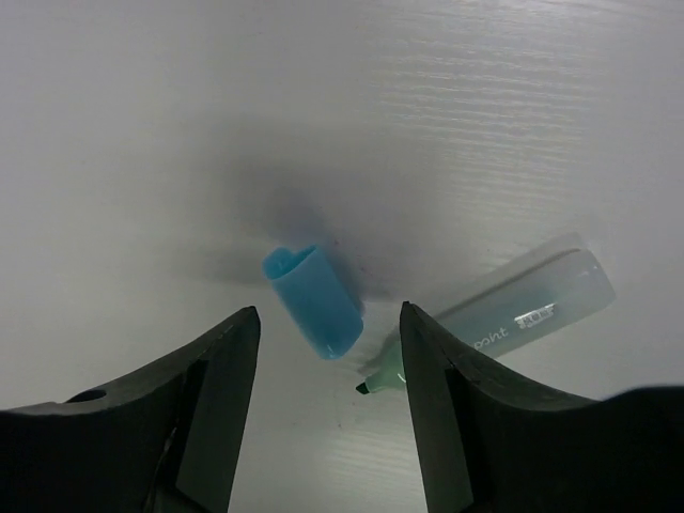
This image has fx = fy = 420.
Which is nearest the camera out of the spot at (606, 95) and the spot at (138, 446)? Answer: spot at (138, 446)
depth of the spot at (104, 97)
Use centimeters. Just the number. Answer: 15.0
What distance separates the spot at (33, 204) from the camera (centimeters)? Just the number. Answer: 16.9
